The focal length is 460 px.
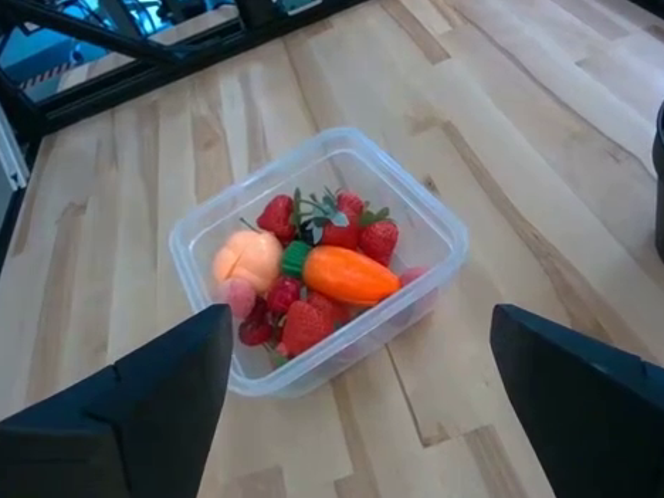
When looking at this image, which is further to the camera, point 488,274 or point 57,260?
point 57,260

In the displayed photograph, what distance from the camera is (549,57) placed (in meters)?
0.454

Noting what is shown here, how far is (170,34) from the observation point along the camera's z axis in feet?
2.360

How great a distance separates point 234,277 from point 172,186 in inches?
8.08

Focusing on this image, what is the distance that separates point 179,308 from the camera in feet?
1.278

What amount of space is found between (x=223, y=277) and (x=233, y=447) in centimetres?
11.8

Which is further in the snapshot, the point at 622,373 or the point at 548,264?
the point at 548,264

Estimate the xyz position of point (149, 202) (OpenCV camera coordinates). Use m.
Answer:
(-0.195, -0.050, 0.493)

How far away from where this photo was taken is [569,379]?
7.9 centimetres

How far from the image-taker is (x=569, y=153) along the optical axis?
0.374 metres

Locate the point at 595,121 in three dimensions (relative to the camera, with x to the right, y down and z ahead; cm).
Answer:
(22.4, -10.8, 38.7)

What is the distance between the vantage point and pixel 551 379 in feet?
0.276

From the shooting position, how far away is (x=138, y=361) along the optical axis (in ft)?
0.246

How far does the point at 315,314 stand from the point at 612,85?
343 millimetres

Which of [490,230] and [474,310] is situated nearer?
[474,310]

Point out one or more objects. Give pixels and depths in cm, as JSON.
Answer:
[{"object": "orange carrot", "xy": [348, 273], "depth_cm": 31.9}, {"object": "round peach fruit", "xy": [246, 258], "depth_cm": 34.1}]

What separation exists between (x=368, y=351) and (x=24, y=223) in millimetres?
457

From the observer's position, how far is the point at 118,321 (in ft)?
1.311
